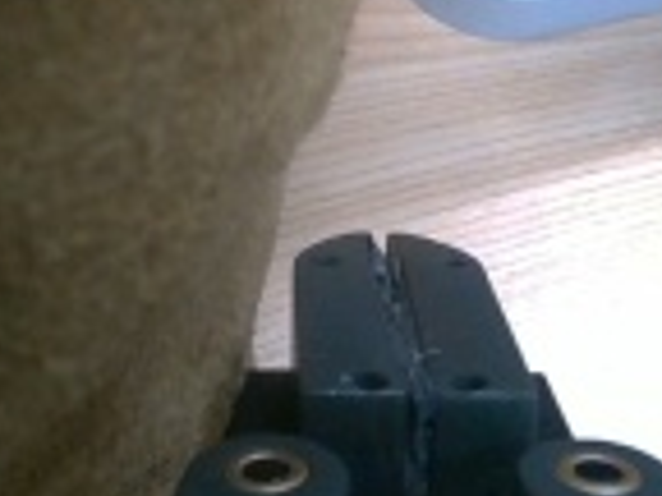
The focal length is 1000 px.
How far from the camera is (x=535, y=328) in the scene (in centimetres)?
18.3

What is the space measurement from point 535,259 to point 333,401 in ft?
0.379

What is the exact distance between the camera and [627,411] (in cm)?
17.6

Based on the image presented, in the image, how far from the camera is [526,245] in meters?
0.195

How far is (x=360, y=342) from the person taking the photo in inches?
3.72

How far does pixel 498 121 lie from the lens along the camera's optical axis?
0.215 m

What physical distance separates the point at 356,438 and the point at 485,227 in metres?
0.116

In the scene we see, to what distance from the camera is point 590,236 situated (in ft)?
0.654

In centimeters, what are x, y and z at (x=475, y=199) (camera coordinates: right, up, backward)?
(2.9, 0.9, -20.0)

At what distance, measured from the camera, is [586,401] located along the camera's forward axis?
17.5 cm

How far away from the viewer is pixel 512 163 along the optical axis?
20.8 centimetres

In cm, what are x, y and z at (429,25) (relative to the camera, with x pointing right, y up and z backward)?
(2.2, 5.0, -22.9)

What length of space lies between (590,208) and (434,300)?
0.361ft

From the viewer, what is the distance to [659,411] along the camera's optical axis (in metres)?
0.177

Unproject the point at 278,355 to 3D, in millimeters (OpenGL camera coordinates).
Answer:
(-9, -19, -170)
